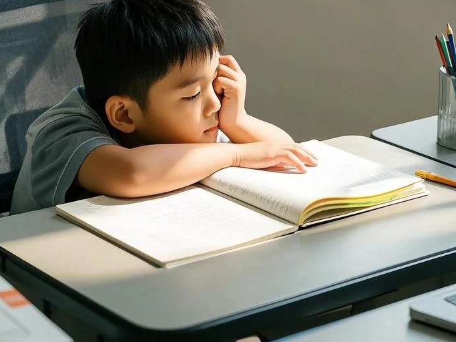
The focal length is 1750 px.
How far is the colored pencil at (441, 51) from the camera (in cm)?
220.1
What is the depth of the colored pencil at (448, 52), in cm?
219.8
